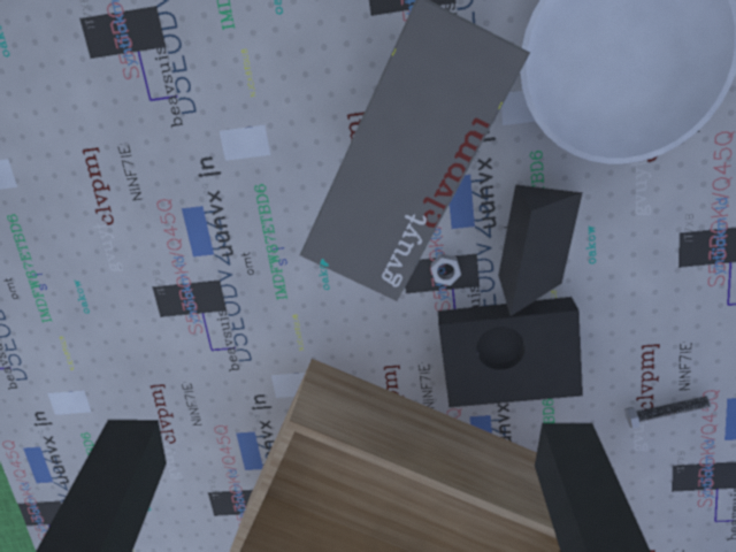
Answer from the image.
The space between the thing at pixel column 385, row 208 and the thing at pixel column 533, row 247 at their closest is 5.4 centimetres.
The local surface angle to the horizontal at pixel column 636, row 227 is 0°.
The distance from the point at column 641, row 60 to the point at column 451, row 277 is 15.8 centimetres.
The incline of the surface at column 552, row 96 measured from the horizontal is 43°.
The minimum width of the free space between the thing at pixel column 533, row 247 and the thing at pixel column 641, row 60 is 2.5 centimetres.
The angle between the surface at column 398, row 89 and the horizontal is 0°.
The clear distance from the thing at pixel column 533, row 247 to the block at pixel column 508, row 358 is 0.9 centimetres.
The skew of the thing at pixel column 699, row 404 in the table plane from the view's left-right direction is 18°.
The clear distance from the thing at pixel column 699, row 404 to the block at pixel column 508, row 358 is 3.7 centimetres.
